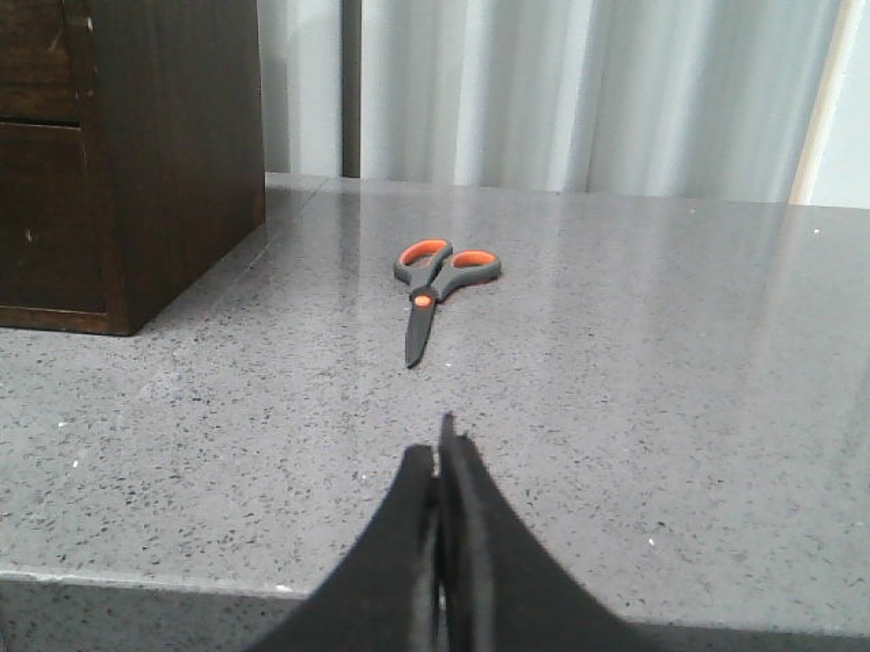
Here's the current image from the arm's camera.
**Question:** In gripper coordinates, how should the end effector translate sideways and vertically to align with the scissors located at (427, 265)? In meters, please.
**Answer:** 0.008 left, 0.070 down

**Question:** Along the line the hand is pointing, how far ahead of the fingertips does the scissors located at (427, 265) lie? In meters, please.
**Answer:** 0.370

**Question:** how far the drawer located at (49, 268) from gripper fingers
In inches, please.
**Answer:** 12.6

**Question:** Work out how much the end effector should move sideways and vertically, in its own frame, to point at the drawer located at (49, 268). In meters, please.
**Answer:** 0.206 left, 0.033 down

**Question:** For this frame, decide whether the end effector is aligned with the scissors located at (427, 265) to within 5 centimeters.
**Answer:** No.

